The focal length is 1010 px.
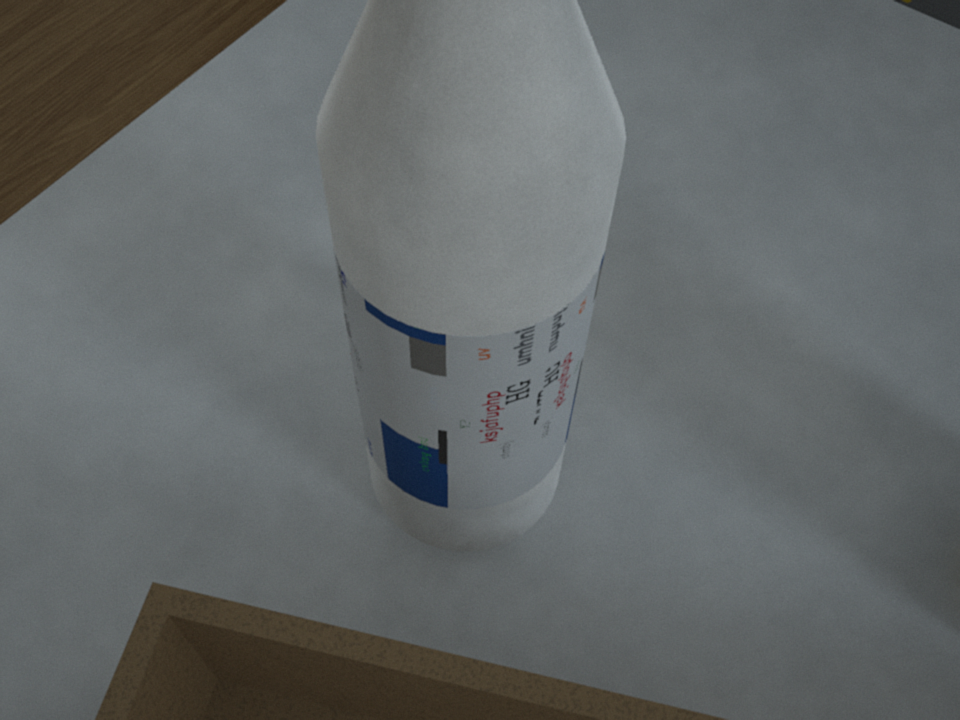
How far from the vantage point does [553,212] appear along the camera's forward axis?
0.229 metres

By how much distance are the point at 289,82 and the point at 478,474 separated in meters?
0.278

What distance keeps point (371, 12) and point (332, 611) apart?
232 millimetres

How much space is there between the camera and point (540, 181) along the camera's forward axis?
223mm

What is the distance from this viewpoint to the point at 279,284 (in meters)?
0.451

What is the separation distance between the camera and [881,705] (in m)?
0.360

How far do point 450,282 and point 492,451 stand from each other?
9.1cm

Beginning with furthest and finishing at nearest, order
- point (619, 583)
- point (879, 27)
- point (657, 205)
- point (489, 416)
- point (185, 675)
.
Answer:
point (879, 27), point (657, 205), point (619, 583), point (185, 675), point (489, 416)

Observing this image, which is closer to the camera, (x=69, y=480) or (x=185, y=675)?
(x=185, y=675)

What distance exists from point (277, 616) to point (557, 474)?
5.00 inches

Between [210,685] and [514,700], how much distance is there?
122mm

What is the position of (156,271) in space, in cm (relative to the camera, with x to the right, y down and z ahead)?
(-14.5, -4.0, 45.3)

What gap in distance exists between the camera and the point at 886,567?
0.387 meters

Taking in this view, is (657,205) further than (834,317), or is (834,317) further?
(657,205)

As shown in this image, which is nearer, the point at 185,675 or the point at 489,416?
the point at 489,416

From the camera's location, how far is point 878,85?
0.526 metres

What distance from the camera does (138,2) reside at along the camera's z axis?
57.43 inches

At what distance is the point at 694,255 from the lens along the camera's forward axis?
0.465 metres

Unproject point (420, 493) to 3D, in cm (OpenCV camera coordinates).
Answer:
(-2.1, 4.6, 34.9)

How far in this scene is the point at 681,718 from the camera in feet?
0.929

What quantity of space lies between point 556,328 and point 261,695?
0.179 meters

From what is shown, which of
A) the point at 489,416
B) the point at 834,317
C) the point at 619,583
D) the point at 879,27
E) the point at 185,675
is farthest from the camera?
the point at 879,27

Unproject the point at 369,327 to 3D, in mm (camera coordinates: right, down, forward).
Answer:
(-30, -9, 276)
